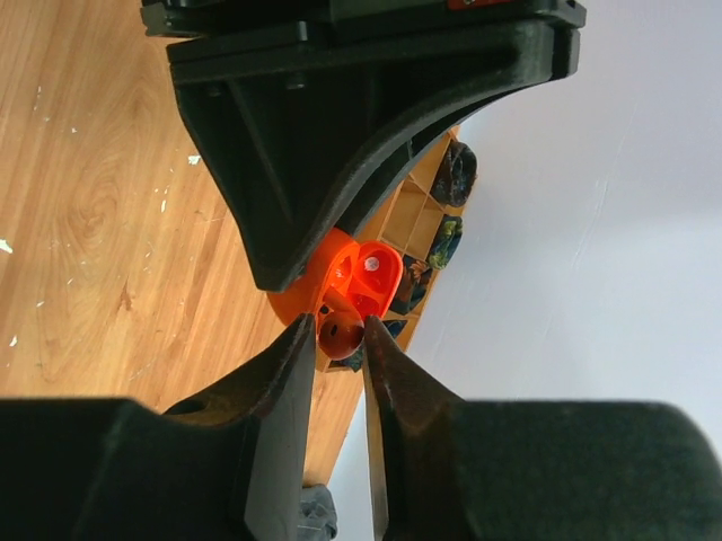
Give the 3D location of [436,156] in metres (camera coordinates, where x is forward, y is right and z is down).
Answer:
(0.587, 0.105, -0.149)

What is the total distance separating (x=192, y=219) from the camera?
0.345m

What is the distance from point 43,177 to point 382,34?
24.1 centimetres

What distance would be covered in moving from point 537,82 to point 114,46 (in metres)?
0.263

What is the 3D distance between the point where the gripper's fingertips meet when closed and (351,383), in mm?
605

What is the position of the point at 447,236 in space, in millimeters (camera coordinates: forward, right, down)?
(661, 135, -47)

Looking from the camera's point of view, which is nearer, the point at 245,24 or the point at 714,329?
the point at 245,24

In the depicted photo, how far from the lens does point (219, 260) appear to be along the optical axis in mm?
385

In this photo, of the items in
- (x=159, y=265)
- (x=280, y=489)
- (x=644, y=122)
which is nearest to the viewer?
(x=280, y=489)

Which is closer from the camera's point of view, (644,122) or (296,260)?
(296,260)

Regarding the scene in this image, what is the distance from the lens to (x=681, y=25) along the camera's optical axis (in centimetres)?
61.5

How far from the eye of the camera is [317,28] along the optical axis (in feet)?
0.329

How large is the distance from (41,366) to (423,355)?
1.914ft

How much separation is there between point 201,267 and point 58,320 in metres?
0.113

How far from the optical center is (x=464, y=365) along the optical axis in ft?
2.392

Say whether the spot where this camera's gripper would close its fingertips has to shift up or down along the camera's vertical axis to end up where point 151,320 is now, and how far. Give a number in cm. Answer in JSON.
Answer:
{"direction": "down", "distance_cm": 2.3}

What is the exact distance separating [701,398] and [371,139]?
682 mm

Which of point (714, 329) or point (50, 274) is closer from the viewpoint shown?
point (50, 274)

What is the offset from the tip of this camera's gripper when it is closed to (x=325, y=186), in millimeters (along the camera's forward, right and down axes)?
(-19, -3, -44)

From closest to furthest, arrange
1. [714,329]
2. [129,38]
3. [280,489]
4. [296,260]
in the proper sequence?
[280,489] < [296,260] < [129,38] < [714,329]

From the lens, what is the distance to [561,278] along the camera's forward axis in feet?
2.192

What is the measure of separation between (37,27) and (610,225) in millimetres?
682

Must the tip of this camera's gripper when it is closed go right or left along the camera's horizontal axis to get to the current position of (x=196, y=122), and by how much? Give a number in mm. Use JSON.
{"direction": "left", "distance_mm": 41}

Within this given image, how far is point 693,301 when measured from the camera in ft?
1.924

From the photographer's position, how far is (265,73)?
10.8 centimetres

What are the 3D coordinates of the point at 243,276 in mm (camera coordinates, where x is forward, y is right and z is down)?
(417, -109, 9)

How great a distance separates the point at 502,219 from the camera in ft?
2.350
